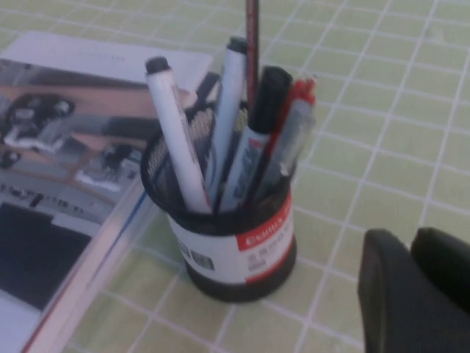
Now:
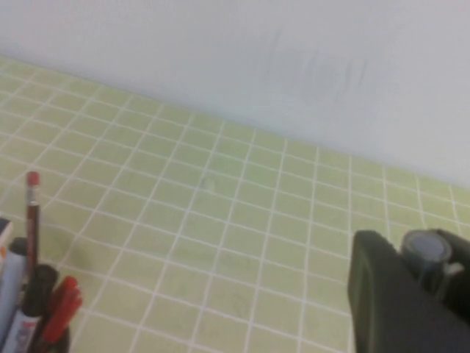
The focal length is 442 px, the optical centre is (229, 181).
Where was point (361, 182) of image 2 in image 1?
out of view
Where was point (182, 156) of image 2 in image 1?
[398, 7]
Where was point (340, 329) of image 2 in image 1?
out of view
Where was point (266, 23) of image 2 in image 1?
out of view
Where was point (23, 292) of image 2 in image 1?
[246, 111]
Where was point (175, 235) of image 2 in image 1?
[397, 89]
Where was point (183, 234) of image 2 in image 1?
[407, 88]
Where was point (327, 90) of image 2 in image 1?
out of view
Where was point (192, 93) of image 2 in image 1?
out of view
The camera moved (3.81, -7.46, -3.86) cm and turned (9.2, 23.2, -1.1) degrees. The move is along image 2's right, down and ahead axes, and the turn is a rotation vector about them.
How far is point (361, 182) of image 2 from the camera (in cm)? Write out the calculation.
Same point in image 1: out of view, so can't triangulate
Estimated depth ≈ 63.0 cm
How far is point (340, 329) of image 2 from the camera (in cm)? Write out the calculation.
Same point in image 1: out of view, so can't triangulate
Estimated depth ≈ 44.3 cm
